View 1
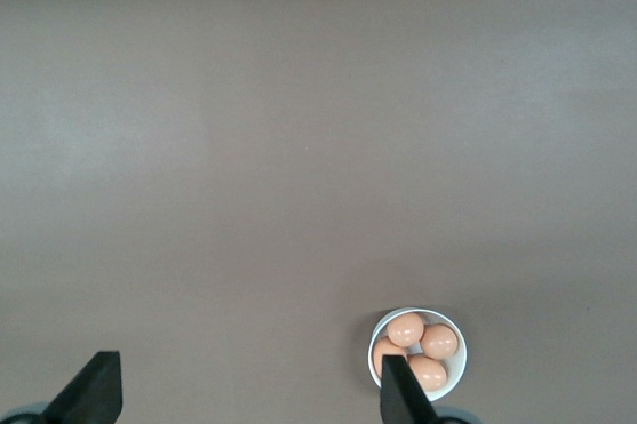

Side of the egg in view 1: right.
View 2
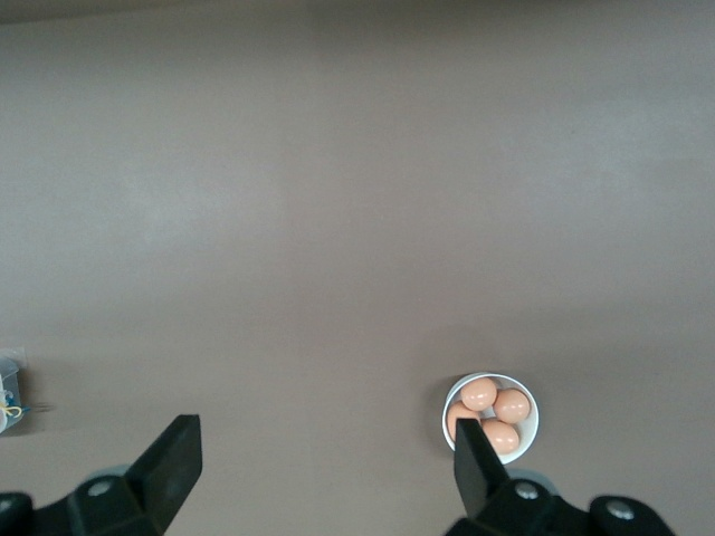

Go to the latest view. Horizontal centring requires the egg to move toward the left.
